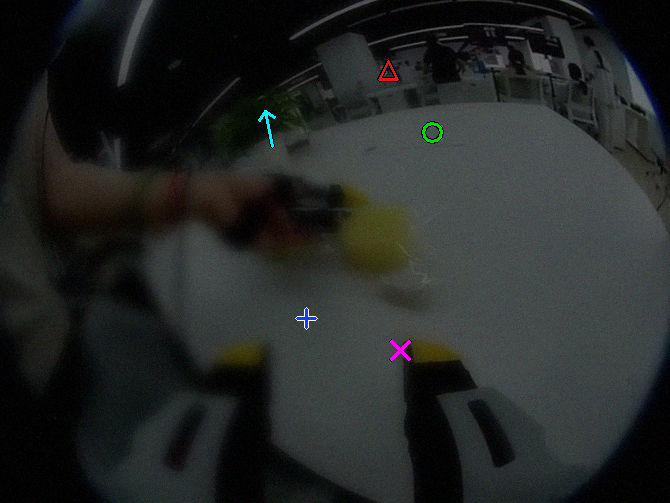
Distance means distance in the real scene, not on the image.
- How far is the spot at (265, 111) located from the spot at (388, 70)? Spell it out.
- five hundred thirty-six centimetres
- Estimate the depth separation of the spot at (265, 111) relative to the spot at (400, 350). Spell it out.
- fifty-two centimetres
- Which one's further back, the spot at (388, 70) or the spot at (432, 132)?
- the spot at (388, 70)
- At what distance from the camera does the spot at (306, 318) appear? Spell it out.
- twenty-two centimetres
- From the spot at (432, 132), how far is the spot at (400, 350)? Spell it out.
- fifty-seven centimetres
